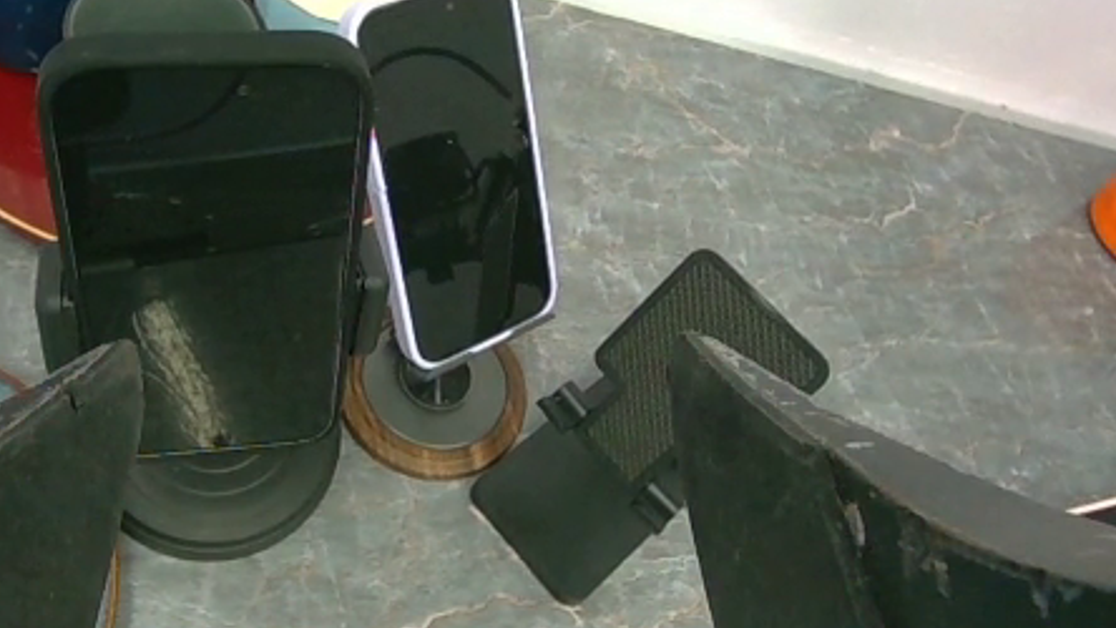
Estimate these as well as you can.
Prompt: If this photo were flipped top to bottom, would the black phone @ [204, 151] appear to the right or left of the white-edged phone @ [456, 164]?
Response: left

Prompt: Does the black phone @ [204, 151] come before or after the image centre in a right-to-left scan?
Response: after

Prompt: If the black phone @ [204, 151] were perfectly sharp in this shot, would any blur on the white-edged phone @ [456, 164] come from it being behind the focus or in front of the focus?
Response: behind the focus

